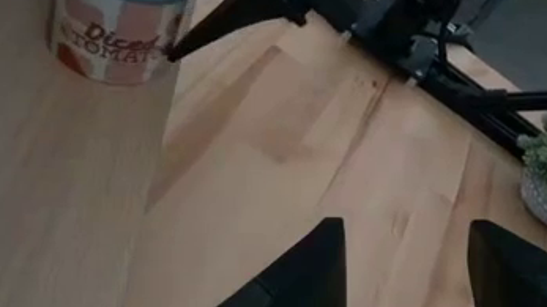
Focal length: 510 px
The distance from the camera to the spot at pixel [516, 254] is 8.0 centimeters.
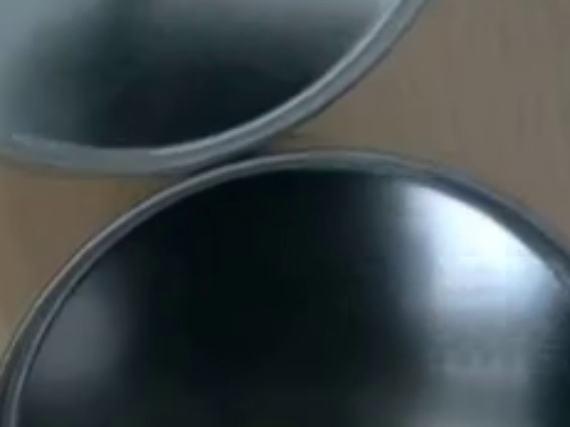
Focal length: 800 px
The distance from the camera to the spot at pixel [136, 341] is 7.9 centimeters.
